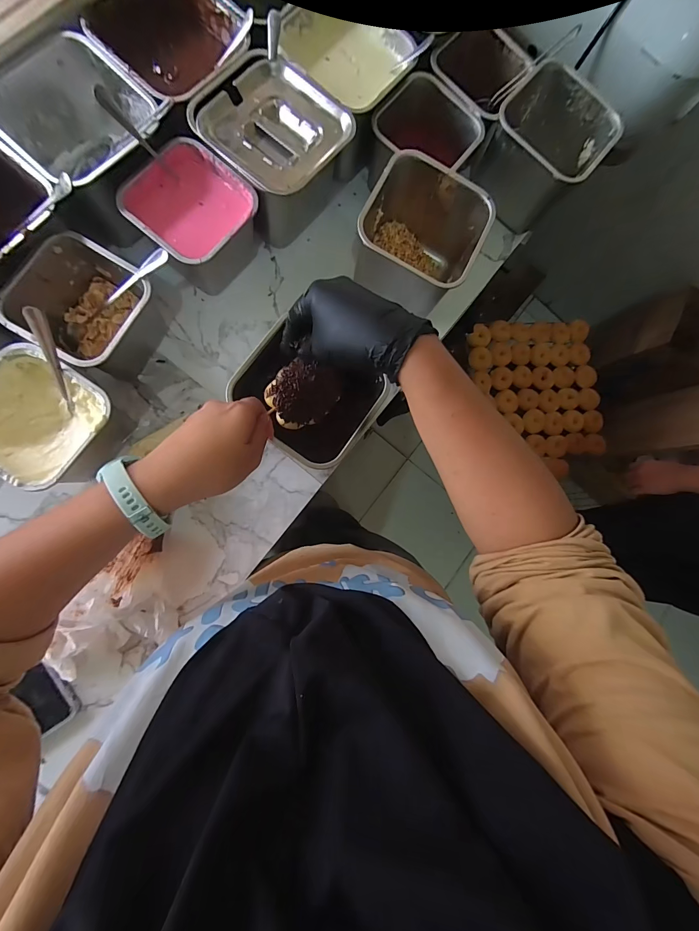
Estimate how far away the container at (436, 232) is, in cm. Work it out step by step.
Edges: (452, 170), (384, 297)
Actual size ≈ 18.4 cm
Size in pixels = √((452 - 384)² + (297 - 170)²) = 144 px
Focal length ≈ 360 px
Distance from the camera = focal length × actual size / size in pixels = 360 × 18.4 / 144 = 46.0 cm
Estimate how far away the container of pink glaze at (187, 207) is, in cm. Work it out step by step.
Edges: (148, 163), (249, 263)
Actual size ≈ 16.9 cm
Size in pixels = √((249 - 148)² + (263 - 163)²) = 142 px
Distance from the camera = focal length × actual size / size in pixels = 360 × 16.9 / 142 = 42.8 cm
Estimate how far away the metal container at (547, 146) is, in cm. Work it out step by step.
Edges: (497, 218), (610, 105)
Actual size ≈ 21.8 cm
Size in pixels = √((610 - 497)² + (218 - 105)²) = 160 px
Distance from the camera = focal length × actual size / size in pixels = 360 × 21.8 / 160 = 49.0 cm
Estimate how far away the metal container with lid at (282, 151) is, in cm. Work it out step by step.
Edges: (229, 80), (324, 210)
Actual size ≈ 19.7 cm
Size in pixels = √((324 - 229)² + (210 - 80)²) = 161 px
Distance from the camera = focal length × actual size / size in pixels = 360 × 19.7 / 161 = 44.0 cm
